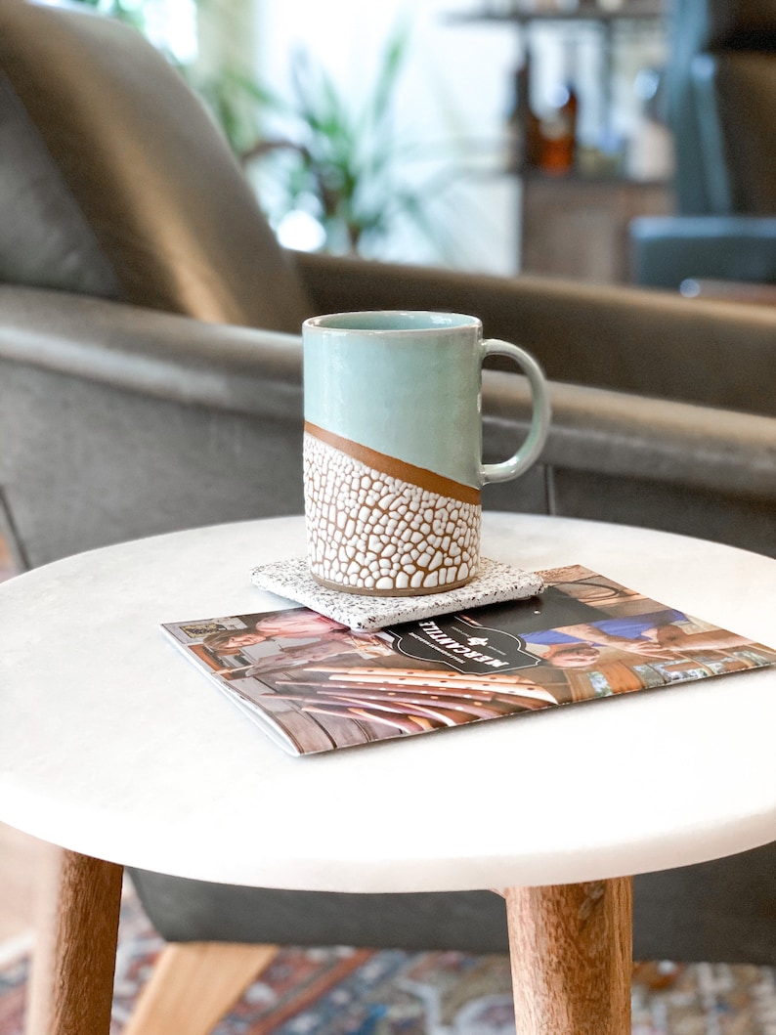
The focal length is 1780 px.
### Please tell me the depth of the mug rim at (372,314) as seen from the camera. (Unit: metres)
0.84 m

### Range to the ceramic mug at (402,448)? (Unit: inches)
31 in

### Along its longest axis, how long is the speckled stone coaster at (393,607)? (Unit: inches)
5 in

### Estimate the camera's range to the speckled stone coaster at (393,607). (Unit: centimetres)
77 cm

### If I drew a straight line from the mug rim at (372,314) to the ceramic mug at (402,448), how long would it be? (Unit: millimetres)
84 mm

